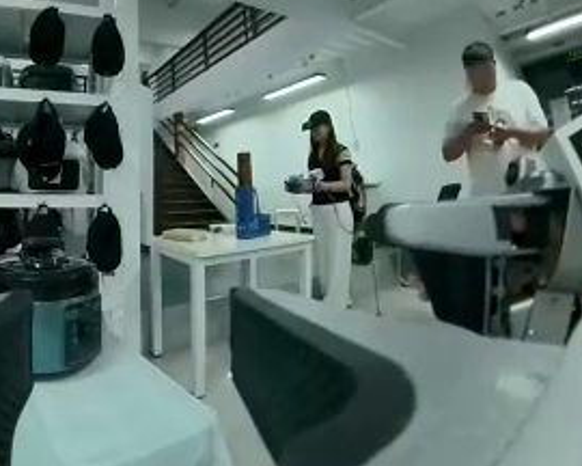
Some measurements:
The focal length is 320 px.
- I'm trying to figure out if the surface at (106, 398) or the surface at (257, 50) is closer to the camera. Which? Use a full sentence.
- Of the two, the surface at (106, 398) and the surface at (257, 50), the one nearest the camera is the surface at (106, 398).
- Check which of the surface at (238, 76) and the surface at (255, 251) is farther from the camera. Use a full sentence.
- When the surface at (238, 76) and the surface at (255, 251) are compared by camera distance, the farther is the surface at (238, 76).
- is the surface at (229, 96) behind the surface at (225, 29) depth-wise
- Yes
